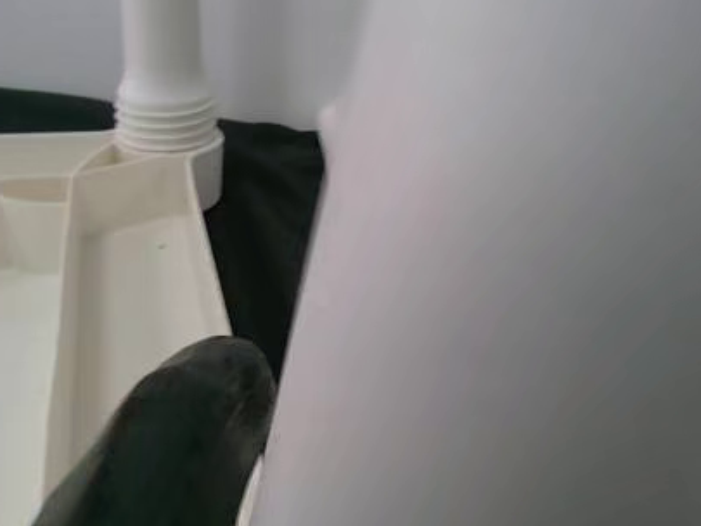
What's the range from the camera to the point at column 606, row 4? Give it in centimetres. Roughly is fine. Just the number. 6
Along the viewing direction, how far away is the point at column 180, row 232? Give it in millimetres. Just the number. 424
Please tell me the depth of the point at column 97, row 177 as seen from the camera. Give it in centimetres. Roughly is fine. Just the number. 40
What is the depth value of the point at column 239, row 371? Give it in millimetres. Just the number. 82
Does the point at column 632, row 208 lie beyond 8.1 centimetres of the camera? Nope.
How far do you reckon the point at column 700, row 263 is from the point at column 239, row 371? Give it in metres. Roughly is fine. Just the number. 0.05
